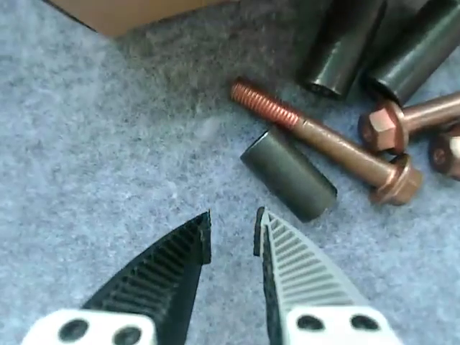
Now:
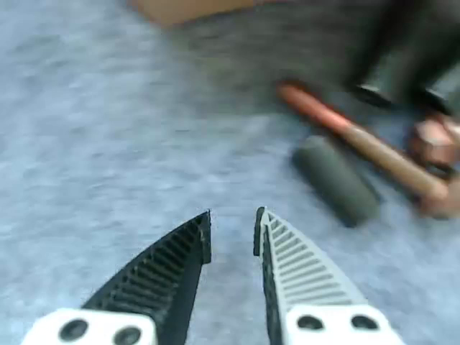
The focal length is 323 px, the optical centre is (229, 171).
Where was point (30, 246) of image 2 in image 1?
[0, 266]
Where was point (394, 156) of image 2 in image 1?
[346, 147]
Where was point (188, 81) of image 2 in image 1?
[139, 90]
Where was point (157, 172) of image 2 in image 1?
[116, 182]
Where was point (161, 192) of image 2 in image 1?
[122, 202]
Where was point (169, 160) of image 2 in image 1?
[128, 170]
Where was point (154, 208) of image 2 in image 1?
[117, 218]
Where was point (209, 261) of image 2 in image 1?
on the gripper
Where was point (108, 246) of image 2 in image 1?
[76, 260]
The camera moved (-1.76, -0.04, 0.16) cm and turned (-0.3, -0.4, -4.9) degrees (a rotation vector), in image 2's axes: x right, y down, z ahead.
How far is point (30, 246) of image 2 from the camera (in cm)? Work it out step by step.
Same point in image 1: (0, 266)
Lens distortion: small
Without the rotation = (0, 266) rotated by (0.3, 0.4, 4.9) degrees = (-3, 244)
Parallax in x = -3 - 30 = -33 px
Pixels from centre = -3 - 229 = -232 px
Depth = (focal length × move right - pixels from centre × move ahead) / parallax = (323 × (-1.76) - (-232) × 0.16) / (-33) = (-568.48 - (-37.12)) / (-33) = -531.36 / (-33) = 16.1 cm
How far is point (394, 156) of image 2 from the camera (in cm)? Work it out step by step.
Same point in image 1: (346, 147)
Lens distortion: small
Without the rotation = (346, 147) rotated by (0.3, 0.4, 4.9) degrees = (350, 155)
Parallax in x = 350 - 394 = -44 px
Pixels from centre = 350 - 229 = 121 px
Depth = (focal length × move right - pixels from centre × move ahead) / parallax = (323 × (-1.76) - 121 × 0.16) / (-44) = (-568.48 - 19.36) / (-44) = -587.84 / (-44) = 13.4 cm
